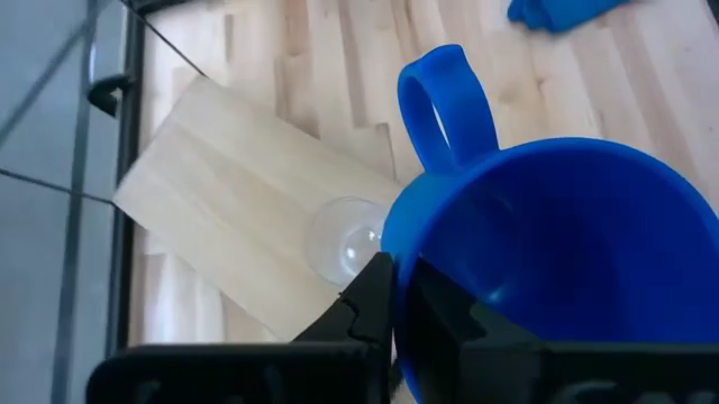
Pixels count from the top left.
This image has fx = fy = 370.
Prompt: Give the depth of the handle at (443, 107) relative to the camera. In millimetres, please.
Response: 105

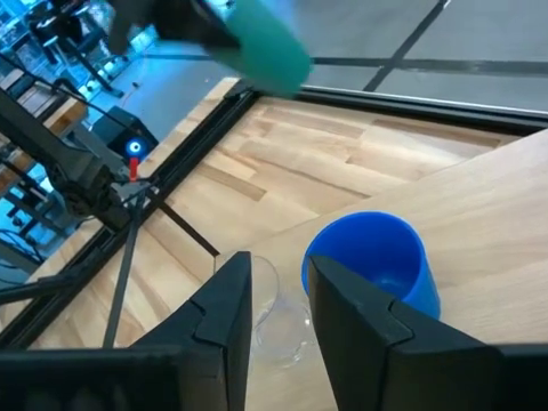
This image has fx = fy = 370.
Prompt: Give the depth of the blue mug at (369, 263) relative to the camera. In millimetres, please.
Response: 313

